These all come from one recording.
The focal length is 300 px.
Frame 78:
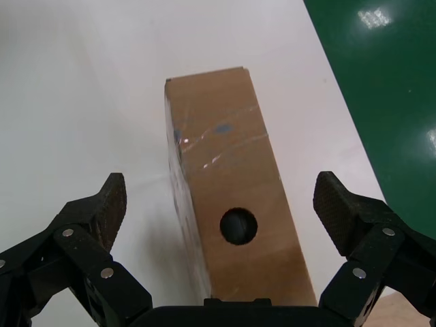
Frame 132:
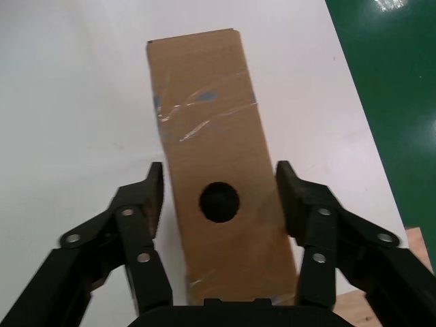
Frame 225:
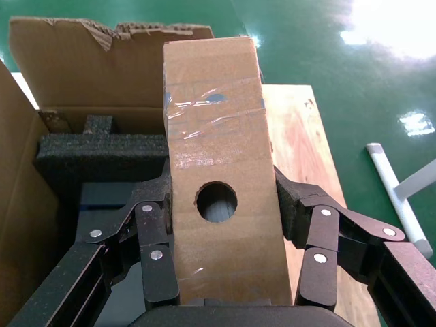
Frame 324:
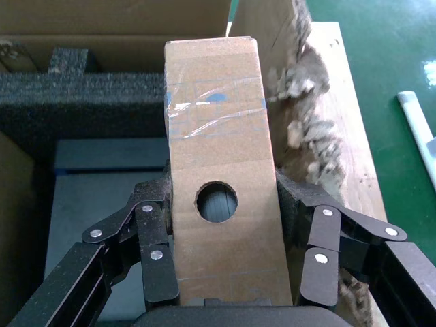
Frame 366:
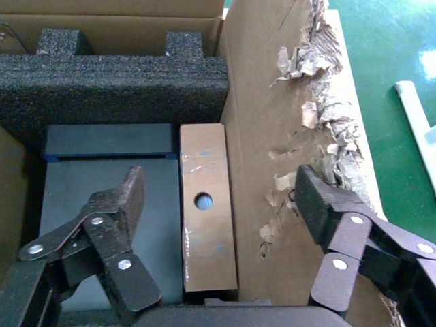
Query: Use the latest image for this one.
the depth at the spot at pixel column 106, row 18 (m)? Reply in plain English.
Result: In camera coordinates, the spot at pixel column 106, row 18 has a depth of 0.333 meters.
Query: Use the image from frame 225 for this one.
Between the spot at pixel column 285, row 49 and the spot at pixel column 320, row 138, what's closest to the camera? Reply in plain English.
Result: In the comparison between the spot at pixel column 285, row 49 and the spot at pixel column 320, row 138, the closer to the camera is the spot at pixel column 320, row 138.
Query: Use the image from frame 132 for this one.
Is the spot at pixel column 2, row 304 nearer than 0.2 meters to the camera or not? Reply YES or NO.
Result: NO
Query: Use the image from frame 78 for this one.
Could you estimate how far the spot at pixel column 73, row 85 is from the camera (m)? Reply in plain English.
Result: From the lens, the spot at pixel column 73, row 85 is about 0.395 meters away.
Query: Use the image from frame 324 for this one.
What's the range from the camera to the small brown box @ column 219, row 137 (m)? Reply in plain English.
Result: The distance between the lens and the small brown box @ column 219, row 137 is 0.146 meters.
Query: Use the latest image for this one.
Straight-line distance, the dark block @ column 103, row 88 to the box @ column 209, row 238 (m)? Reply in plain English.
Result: As the crow flies, the dark block @ column 103, row 88 to the box @ column 209, row 238 is 0.195 meters.
